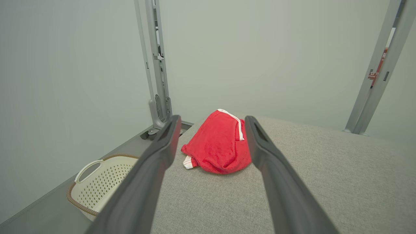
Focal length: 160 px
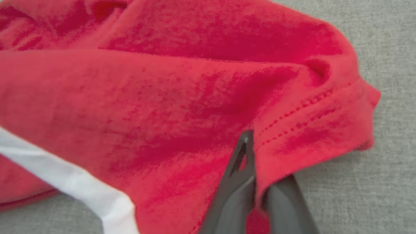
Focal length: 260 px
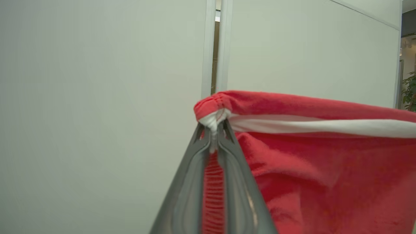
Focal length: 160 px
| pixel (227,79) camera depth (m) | 0.523 |
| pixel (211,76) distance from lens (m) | 0.510 |
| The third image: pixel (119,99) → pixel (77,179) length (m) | 0.245 |
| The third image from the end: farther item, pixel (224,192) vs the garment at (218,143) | garment at (218,143) |
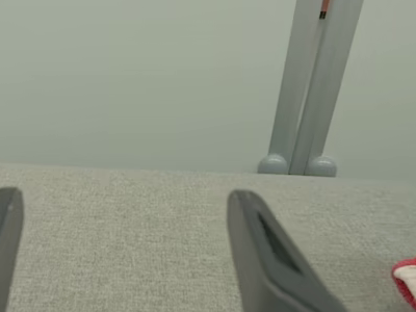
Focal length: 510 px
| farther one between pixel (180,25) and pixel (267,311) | pixel (180,25) |
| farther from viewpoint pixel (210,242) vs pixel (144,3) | pixel (144,3) |
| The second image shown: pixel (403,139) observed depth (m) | 0.093 |
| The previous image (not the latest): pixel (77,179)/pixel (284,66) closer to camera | pixel (77,179) |
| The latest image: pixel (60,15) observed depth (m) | 0.620 |
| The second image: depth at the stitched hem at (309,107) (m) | 0.081 |
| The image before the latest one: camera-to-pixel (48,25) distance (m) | 0.387 |
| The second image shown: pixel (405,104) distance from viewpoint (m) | 0.099 |
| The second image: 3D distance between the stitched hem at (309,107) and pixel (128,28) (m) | 0.081 |
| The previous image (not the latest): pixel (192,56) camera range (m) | 0.490 |
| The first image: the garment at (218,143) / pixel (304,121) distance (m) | 0.597 |
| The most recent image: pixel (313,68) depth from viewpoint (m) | 0.692 |
